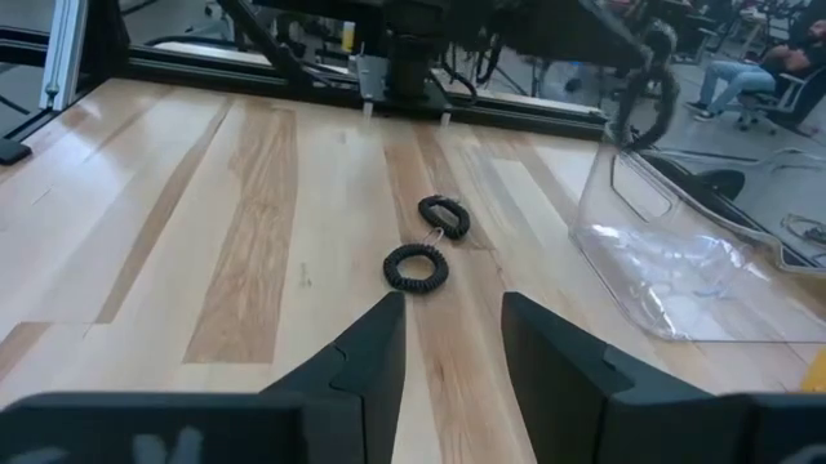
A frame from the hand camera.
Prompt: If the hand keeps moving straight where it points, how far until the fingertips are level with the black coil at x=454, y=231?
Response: 244 millimetres in the pointing direction.

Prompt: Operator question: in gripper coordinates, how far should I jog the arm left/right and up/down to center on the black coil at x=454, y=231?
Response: It's 21 millimetres to the right and 67 millimetres down in the gripper's frame.

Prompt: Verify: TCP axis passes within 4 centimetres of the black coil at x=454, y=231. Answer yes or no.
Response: no

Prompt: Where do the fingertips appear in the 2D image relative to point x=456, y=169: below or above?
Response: The fingertips appear below point x=456, y=169 in the 2D image.

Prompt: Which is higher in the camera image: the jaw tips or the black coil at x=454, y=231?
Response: The black coil at x=454, y=231 is higher in the camera image.

